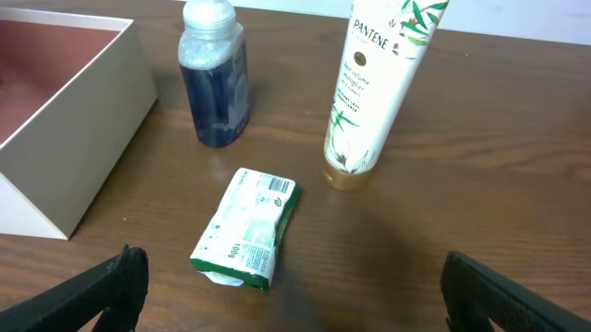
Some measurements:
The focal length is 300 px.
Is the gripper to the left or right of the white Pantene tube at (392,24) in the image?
left
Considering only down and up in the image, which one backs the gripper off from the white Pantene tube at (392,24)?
down
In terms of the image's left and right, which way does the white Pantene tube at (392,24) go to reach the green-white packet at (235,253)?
left
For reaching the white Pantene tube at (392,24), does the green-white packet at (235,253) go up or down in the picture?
up
